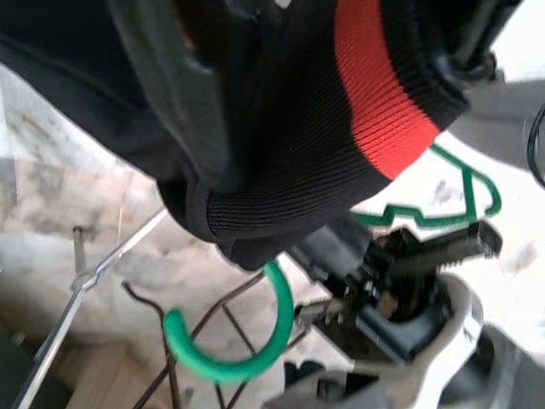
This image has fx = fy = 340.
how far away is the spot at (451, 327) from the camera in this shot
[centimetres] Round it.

approx. 14 cm

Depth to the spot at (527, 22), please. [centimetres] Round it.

approx. 77 cm

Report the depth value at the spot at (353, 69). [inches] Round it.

approx. 3 in

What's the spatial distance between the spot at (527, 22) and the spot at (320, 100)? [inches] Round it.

approx. 39 in

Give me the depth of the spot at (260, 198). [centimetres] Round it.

approx. 8 cm

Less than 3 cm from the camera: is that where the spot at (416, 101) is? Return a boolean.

false

